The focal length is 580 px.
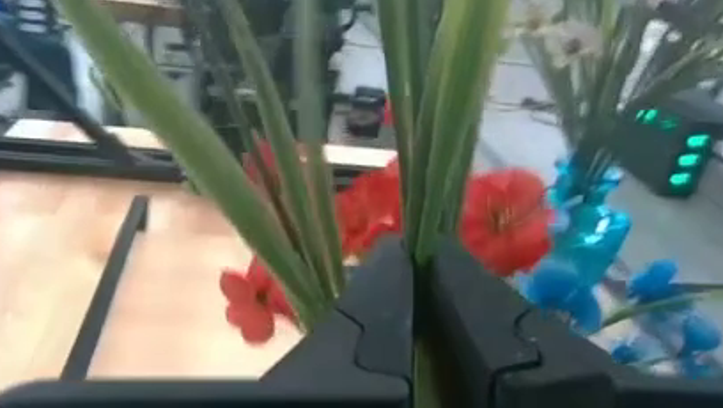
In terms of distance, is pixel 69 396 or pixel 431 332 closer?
pixel 69 396

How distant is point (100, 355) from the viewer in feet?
1.74

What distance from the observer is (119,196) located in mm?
789

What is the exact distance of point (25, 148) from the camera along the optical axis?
817 millimetres

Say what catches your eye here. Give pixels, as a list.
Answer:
- red flowers (505, 219)

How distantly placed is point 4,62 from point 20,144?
14.5cm

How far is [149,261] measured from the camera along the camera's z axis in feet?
2.21

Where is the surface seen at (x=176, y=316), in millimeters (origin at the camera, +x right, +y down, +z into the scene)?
(-194, 117, 598)

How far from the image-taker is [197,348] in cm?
56.4

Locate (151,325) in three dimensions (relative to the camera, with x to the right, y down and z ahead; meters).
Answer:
(-0.213, 0.122, 0.578)

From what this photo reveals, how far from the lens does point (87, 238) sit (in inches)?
27.11

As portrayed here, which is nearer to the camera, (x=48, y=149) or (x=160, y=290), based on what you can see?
(x=160, y=290)

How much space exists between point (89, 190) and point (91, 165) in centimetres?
5.6

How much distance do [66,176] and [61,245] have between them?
18.0cm

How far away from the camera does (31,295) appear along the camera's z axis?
584 millimetres

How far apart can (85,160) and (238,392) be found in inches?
34.83

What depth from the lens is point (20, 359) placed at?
0.51 metres

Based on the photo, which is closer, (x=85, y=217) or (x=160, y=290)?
(x=160, y=290)
